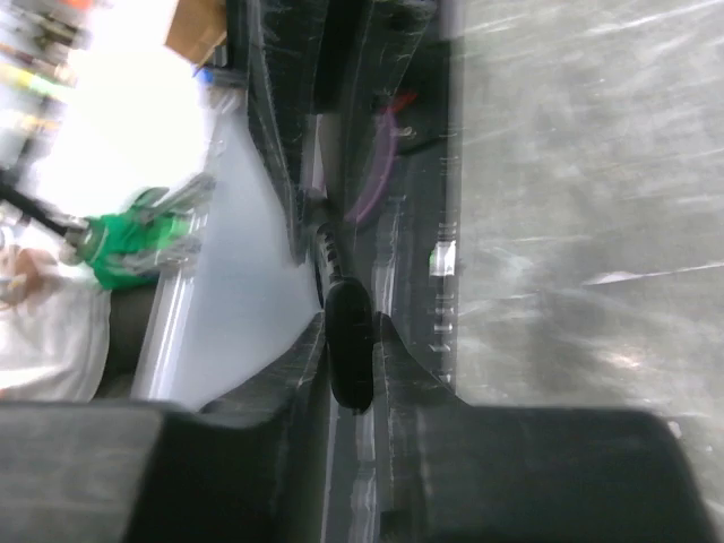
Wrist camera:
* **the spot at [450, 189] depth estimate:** 0.384 m
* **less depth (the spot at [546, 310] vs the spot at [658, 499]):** the spot at [658, 499]
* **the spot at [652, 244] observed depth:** 0.258 m
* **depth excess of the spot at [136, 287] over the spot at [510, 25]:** 0.536 m
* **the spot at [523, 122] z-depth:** 0.352 m
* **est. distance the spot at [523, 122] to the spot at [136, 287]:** 0.858 m
